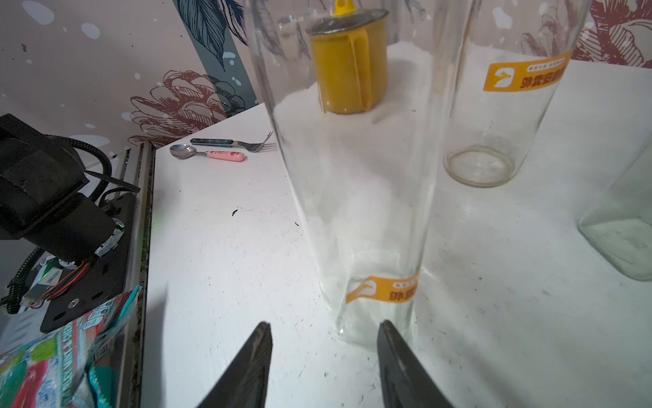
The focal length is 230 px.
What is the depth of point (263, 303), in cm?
21.0
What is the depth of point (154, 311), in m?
0.23
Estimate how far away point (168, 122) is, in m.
0.54
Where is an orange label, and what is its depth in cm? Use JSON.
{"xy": [510, 77], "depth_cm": 17.1}
